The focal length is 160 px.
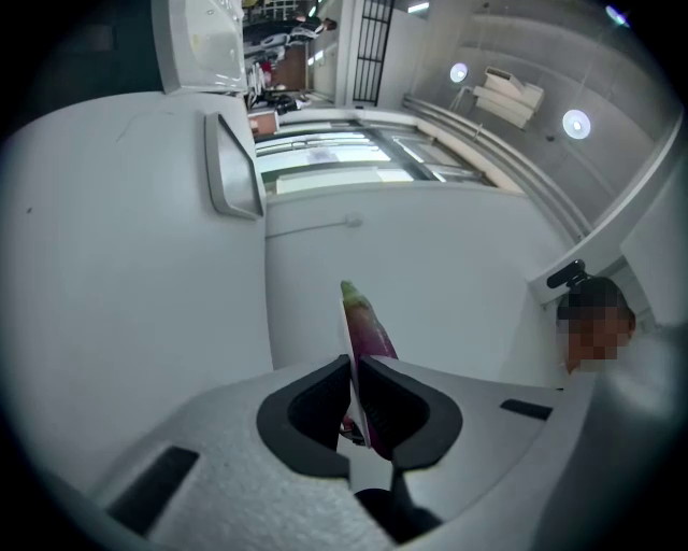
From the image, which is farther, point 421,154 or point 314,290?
point 421,154

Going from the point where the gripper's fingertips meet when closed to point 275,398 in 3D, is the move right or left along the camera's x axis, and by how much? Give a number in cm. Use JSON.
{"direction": "left", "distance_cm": 3.8}

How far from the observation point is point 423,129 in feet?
11.15

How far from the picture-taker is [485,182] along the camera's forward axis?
2.44 meters

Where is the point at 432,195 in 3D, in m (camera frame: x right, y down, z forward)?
(0.748, -0.696, 1.254)

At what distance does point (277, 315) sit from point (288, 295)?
10.8 cm

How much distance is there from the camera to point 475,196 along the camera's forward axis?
4.573 ft

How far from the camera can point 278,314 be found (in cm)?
69.7

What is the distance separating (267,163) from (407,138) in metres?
3.21

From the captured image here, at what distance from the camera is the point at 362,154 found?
2209mm

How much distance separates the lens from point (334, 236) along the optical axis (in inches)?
36.64

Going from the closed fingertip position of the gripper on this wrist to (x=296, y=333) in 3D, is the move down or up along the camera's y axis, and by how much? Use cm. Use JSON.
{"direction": "down", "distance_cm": 20.4}

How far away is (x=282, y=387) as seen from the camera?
0.205 feet

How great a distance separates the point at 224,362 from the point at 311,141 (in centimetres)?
335.8

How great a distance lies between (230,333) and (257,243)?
1.440ft

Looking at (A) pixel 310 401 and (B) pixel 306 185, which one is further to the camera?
(B) pixel 306 185

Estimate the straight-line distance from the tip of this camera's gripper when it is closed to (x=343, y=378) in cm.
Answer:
2.5

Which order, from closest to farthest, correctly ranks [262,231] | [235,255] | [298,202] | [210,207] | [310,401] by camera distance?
[310,401]
[210,207]
[235,255]
[262,231]
[298,202]

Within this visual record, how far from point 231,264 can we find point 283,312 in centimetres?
39.4

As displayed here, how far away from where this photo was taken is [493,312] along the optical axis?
0.79 m

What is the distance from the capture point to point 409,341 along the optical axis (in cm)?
69.1

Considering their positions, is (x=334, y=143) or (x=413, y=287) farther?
(x=334, y=143)

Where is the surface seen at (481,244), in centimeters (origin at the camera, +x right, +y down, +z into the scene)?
(104.3, -23.1, 105.3)

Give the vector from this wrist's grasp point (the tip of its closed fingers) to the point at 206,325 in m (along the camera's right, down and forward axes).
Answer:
(-0.248, 0.034, 0.110)

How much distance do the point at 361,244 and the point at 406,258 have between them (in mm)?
275

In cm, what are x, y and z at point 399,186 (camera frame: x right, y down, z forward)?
(43.4, -73.6, 123.5)

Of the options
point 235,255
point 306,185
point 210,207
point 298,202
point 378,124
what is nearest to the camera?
point 210,207
